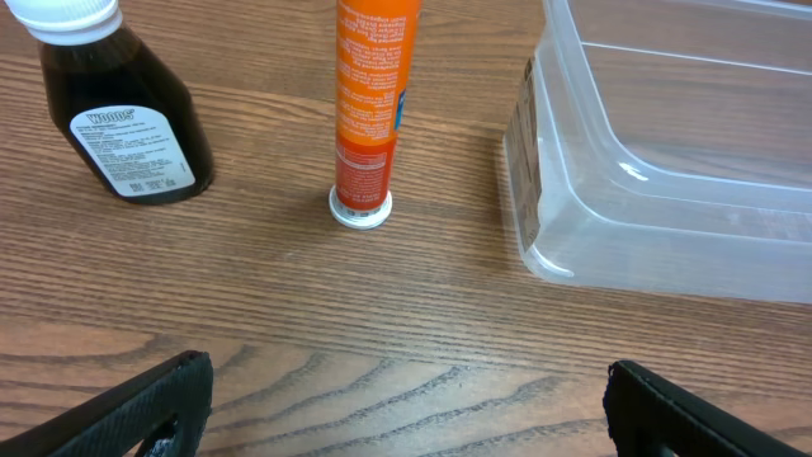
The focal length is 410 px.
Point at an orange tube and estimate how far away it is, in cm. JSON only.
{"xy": [368, 114], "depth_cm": 15.4}
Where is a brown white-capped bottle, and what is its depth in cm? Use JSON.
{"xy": [121, 121], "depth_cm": 16.2}
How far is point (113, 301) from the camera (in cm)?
18.3
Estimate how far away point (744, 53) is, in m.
0.38
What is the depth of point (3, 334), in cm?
17.0
